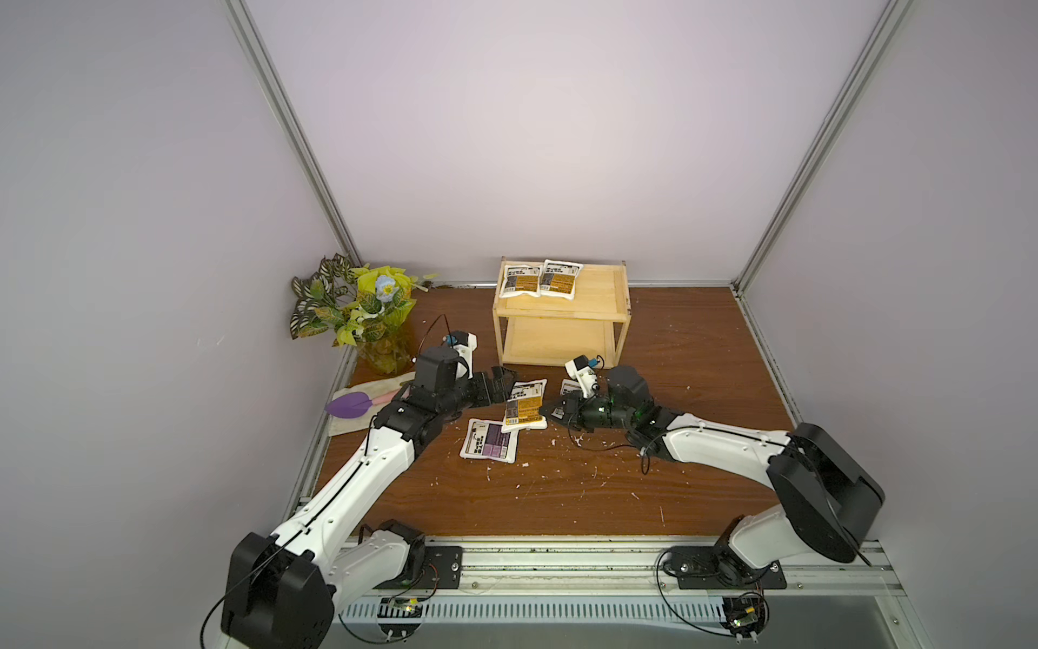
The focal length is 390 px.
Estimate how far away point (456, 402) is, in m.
0.670
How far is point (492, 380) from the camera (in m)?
0.723
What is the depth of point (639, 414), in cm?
67.2
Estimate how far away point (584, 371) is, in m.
0.789
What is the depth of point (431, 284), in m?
1.288
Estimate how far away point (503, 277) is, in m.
0.951
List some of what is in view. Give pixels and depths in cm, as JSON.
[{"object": "yellow coffee bag", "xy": [519, 279], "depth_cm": 93.6}, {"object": "yellow coffee bag", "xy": [558, 278], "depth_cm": 93.0}]
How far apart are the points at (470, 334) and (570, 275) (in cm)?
30.5
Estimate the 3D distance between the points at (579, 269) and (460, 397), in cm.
44.2
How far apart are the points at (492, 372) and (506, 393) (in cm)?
4.6
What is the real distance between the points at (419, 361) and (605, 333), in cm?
61.4
